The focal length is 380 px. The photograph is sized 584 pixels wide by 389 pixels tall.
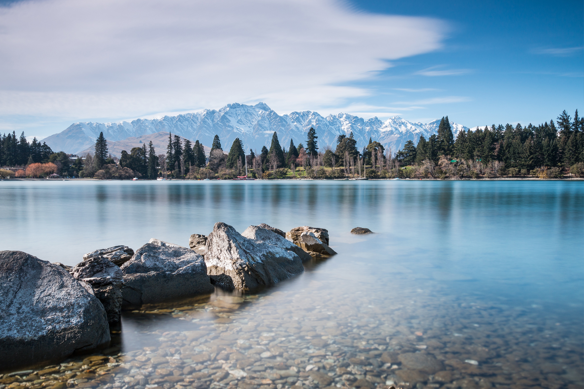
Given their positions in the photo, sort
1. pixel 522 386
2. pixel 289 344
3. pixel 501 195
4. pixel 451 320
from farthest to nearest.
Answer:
pixel 501 195 → pixel 451 320 → pixel 289 344 → pixel 522 386

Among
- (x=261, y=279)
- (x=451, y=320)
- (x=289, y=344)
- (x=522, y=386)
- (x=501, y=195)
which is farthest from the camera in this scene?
(x=501, y=195)

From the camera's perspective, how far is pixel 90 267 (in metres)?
7.24

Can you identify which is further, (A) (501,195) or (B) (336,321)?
(A) (501,195)

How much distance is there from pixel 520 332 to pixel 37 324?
7367 millimetres

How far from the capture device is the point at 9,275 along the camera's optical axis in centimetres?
546

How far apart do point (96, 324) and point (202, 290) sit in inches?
115

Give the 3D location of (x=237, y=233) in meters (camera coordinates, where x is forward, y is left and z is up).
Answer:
(9.62, 1.40, -1.00)

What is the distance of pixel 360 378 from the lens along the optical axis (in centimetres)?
476

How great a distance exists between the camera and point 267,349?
553cm

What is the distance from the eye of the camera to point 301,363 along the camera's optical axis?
5.11 metres

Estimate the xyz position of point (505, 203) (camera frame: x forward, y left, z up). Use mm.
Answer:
(35812, -20291, -815)

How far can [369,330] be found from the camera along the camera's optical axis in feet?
20.4

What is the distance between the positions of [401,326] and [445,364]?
4.20ft

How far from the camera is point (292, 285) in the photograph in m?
9.07

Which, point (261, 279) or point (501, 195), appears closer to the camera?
point (261, 279)

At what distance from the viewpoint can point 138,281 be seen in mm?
7773

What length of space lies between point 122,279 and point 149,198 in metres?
38.0

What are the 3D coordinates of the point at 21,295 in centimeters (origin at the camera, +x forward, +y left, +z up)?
(532, 381, -143)

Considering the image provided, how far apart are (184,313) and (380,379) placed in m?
3.92

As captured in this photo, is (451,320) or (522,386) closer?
(522,386)

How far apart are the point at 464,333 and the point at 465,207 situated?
27572 millimetres

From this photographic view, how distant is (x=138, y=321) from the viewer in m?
6.76
